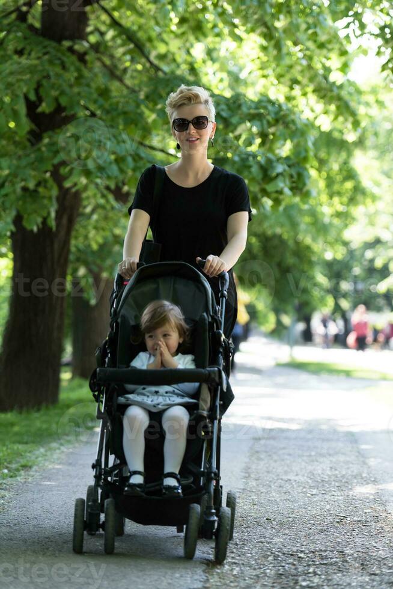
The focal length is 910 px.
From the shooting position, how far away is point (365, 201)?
69.4 ft

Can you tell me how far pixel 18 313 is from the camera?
1217 cm

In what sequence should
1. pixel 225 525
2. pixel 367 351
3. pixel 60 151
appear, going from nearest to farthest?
1. pixel 225 525
2. pixel 60 151
3. pixel 367 351

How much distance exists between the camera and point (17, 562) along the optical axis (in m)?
4.45

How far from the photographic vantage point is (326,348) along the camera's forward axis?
4694 cm

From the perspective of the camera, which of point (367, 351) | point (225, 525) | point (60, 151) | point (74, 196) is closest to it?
point (225, 525)

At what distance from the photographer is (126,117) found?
10.4m

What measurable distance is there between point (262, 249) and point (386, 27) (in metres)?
15.8

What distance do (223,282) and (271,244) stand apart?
2010 centimetres

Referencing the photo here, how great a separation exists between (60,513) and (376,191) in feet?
61.0

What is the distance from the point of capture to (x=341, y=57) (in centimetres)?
1100

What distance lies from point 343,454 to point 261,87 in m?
7.48

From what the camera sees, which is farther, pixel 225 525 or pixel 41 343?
pixel 41 343

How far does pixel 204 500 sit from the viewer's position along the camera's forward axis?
4613mm

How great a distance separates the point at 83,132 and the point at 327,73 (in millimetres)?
3703

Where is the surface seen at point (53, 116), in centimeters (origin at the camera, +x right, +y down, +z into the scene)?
(-180, -223, 1138)

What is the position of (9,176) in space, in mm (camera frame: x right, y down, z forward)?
(-2087, -1321, 10148)

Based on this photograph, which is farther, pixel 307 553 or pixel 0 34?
pixel 0 34

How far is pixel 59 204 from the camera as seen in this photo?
12070mm

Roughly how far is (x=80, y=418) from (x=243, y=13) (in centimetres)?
538

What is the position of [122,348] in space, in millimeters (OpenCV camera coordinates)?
(-391, 287, 4781)

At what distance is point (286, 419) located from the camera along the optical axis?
11641 millimetres

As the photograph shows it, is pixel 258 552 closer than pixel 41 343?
Yes
